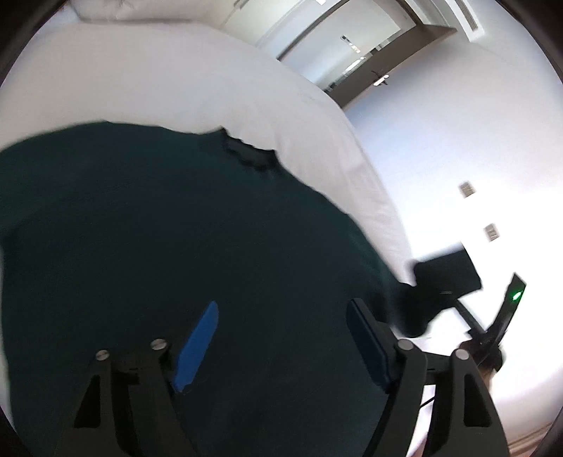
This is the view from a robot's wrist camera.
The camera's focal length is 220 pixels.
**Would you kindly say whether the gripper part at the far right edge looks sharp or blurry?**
It looks blurry.

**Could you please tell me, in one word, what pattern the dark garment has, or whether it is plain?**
Plain

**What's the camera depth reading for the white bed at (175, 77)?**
29.8 cm.

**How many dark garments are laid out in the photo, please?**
There is one dark garment laid out.

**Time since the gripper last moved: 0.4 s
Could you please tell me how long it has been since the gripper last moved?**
0.4 s

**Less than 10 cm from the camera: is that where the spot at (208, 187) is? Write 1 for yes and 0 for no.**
0

